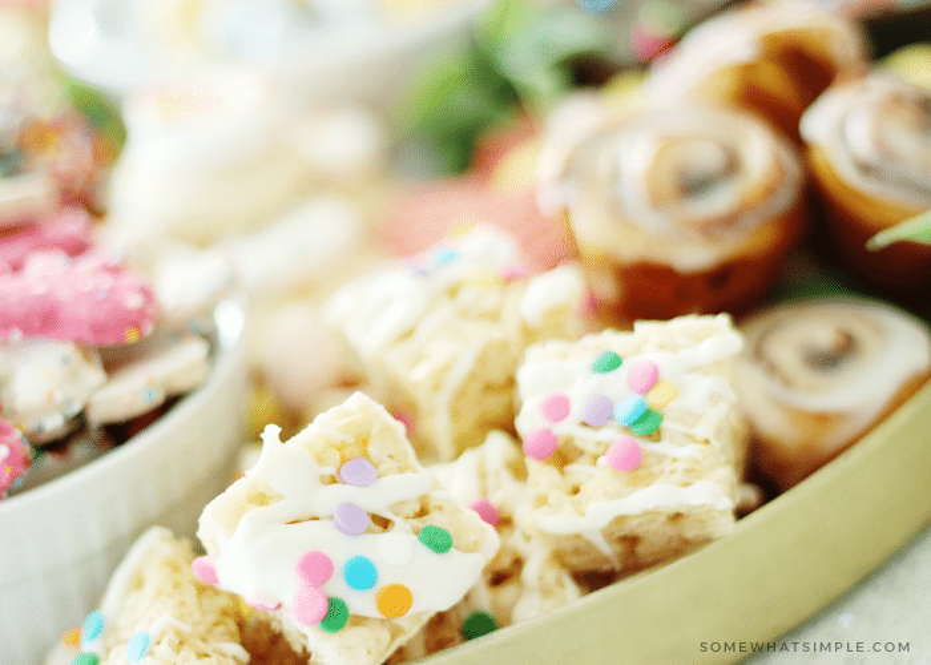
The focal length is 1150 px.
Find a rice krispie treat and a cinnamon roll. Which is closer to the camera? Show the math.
Rice krispie treat: pixel (631, 442), depth ≈ 17.3 cm
Cinnamon roll: pixel (681, 210), depth ≈ 21.2 cm
Compare the depths: 17.3 < 21.2
Closer to the camera: rice krispie treat
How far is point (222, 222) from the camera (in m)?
0.281
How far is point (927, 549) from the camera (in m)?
0.186
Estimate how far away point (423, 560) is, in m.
0.167
